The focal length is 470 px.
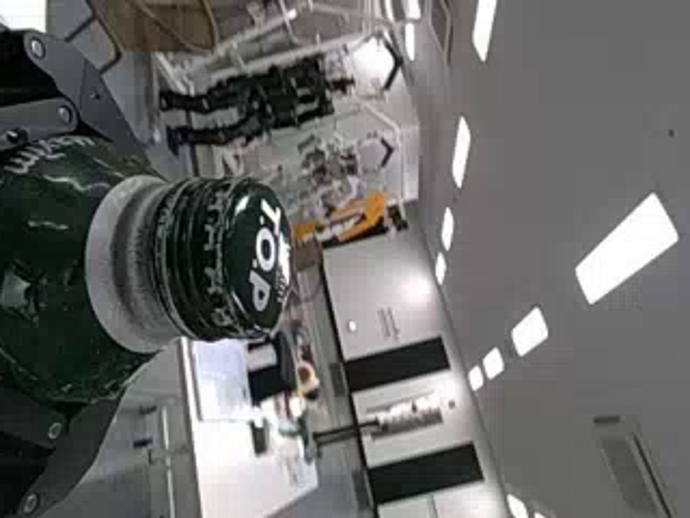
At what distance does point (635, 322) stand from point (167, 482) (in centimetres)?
275.2

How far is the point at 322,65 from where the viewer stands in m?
3.187

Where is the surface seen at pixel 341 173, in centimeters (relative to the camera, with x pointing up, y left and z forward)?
(83.0, 3.0, 455.6)

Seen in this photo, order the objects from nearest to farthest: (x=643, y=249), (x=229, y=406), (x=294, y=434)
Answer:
1. (x=229, y=406)
2. (x=294, y=434)
3. (x=643, y=249)

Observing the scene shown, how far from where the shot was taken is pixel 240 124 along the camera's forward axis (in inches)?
126.79

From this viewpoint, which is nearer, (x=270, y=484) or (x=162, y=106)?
(x=270, y=484)

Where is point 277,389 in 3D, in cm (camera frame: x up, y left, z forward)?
(-39.6, 20.6, 142.3)

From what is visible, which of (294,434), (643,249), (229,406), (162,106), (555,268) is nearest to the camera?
(229,406)

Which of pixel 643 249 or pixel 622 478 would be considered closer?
pixel 643 249

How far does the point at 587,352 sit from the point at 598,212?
1.199m

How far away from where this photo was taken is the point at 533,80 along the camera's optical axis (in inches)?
133.41

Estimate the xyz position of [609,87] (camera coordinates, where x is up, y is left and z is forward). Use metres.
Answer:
(0.951, -1.463, 2.562)

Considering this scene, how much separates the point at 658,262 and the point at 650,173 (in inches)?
19.03

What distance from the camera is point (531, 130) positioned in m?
3.589

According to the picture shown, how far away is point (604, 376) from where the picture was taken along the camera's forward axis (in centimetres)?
337.0

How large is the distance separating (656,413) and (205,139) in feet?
11.128

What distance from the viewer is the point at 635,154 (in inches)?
98.10

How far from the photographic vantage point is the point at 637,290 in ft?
9.074

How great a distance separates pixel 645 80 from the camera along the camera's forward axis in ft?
7.484

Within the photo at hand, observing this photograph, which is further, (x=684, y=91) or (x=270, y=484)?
(x=684, y=91)

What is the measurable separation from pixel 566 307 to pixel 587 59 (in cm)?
188.6

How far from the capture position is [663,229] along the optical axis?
2.415 metres

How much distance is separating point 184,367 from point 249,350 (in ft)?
1.483
